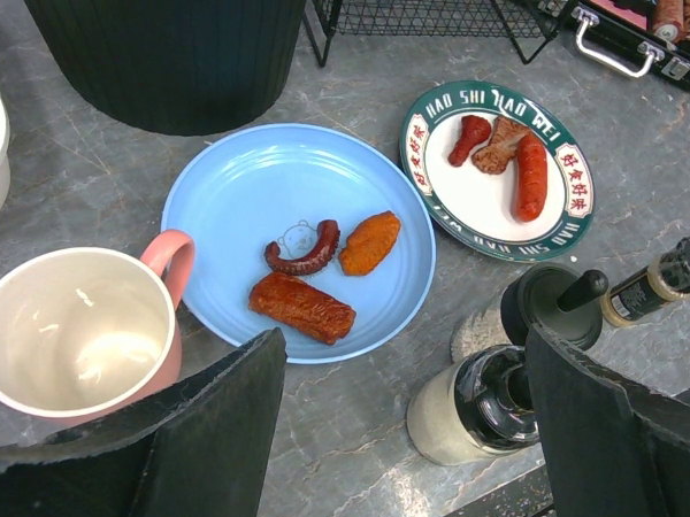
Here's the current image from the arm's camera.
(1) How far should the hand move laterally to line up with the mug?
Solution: left by 19.2 centimetres
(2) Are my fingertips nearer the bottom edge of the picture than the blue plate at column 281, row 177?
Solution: yes
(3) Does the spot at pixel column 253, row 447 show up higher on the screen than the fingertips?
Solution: no
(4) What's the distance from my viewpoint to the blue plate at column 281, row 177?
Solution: ~40.2 centimetres
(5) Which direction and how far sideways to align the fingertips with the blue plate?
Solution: left by 10.3 centimetres
